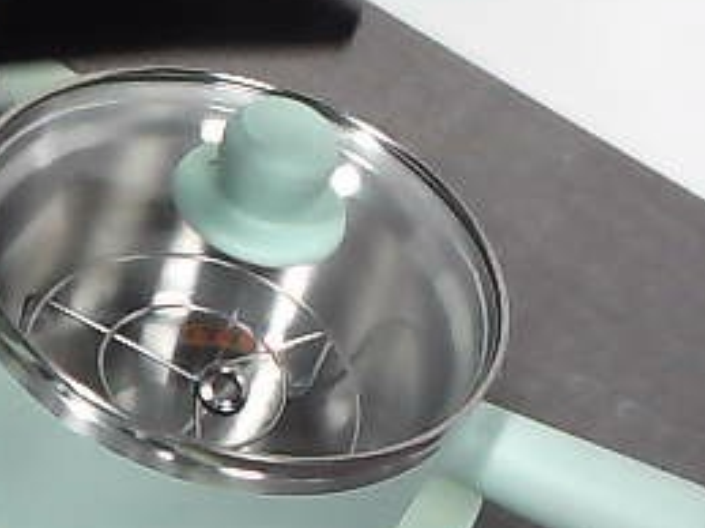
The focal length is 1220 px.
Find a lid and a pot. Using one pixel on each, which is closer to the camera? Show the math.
Lid: pixel (205, 333), depth ≈ 39.6 cm
Pot: pixel (289, 265), depth ≈ 32.1 cm
Depths: 32.1 < 39.6
Answer: pot
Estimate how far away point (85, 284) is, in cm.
39.4
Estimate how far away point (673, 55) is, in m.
0.679
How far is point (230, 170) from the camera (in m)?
0.318
